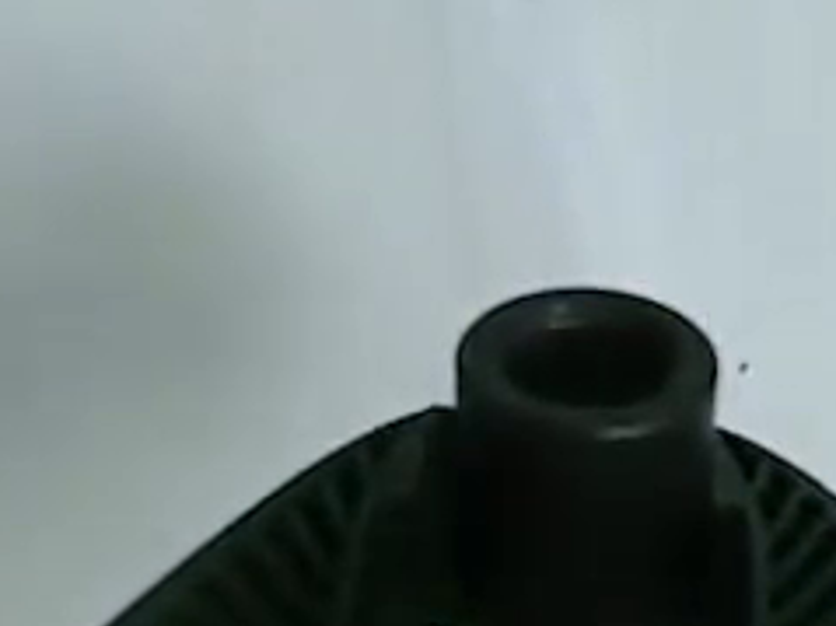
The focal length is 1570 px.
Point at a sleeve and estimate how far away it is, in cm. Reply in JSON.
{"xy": [585, 578], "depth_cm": 11.8}
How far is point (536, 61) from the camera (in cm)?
18.6
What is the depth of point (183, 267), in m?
0.181
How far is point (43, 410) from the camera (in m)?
0.179
